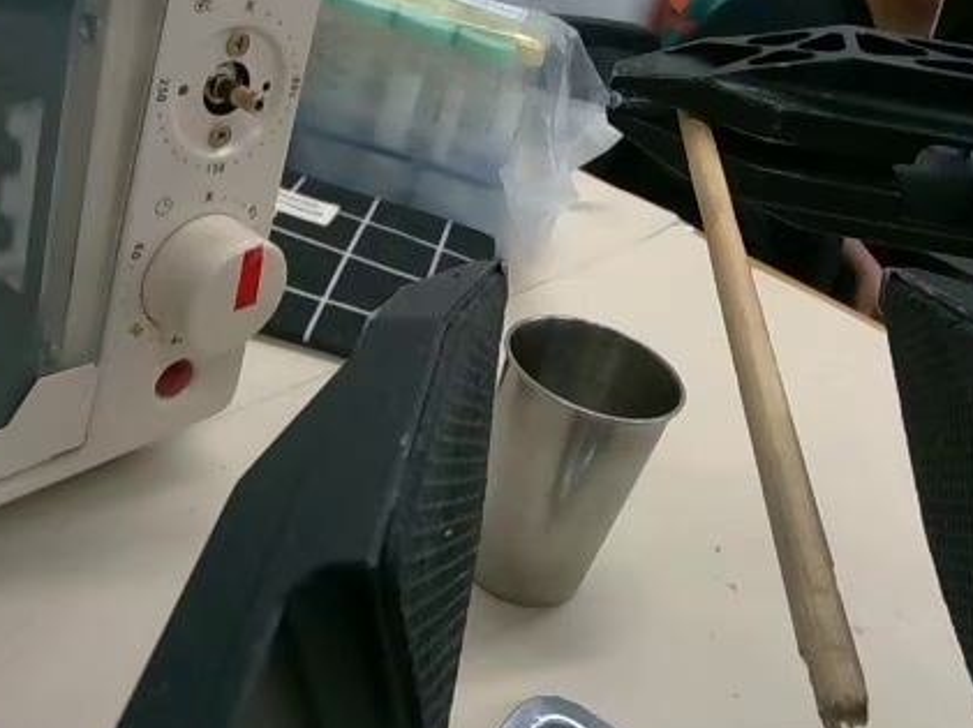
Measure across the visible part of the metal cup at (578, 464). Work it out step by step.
Actual size ≈ 9.9 cm
Opposite edges: (554, 606), (603, 326)
Size in the image = sqrt((603 - 554)^2 + (606 - 326)^2) = 284 px
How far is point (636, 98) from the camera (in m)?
0.155
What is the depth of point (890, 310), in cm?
10.4
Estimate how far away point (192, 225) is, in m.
0.243
